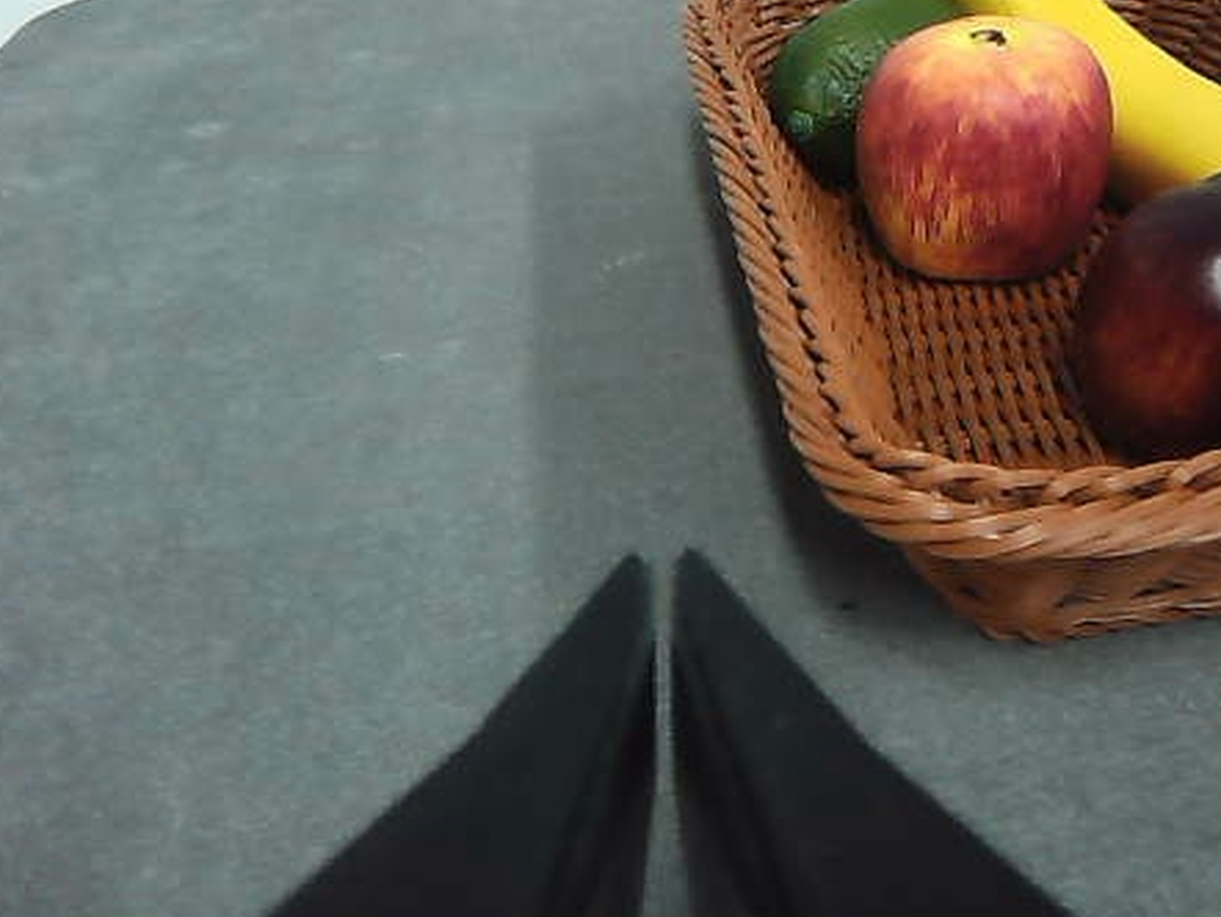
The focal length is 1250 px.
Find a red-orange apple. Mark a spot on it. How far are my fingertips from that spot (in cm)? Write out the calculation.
Where the fingertips would meet: pixel (674, 590), depth ≈ 12.3 cm
Red-orange apple: pixel (984, 114), depth ≈ 32.2 cm
Forward = object depth − fingertip depth = 32.2 − 12.3 = 19.9 cm
Right of the fingertips ≈ 8.1 cm
Down from the fingertips ≈ -7.5 cm
Straight-line distance = √(forward² + right² + down²) = √(19.9² + 8.1² + (-7.5)²) = 22.8 cm
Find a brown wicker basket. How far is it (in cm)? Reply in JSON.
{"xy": [935, 423], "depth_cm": 30.9}
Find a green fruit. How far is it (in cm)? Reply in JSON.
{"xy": [824, 64], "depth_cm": 38.8}
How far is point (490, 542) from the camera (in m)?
0.302
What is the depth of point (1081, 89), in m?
0.329
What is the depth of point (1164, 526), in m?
0.210
